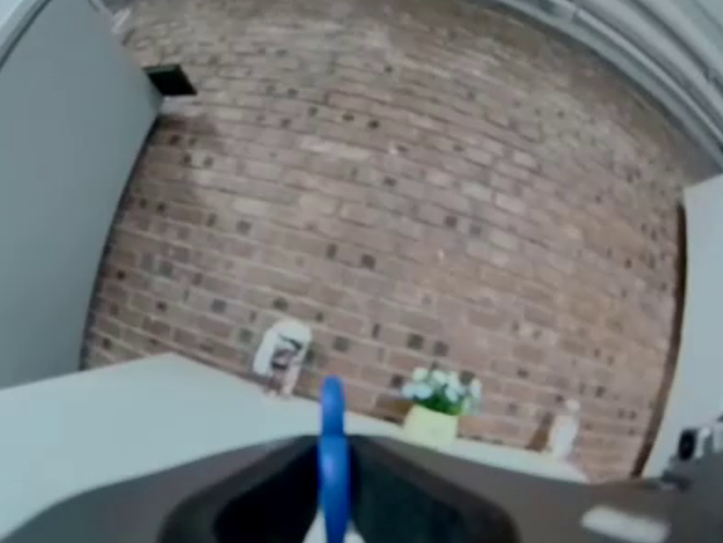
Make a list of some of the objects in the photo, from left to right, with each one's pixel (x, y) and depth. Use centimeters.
- yellow-green flower pot: [423, 425], 60.2 cm
- white flowers: [439, 390], 59.3 cm
- white bottle: [565, 427], 59.9 cm

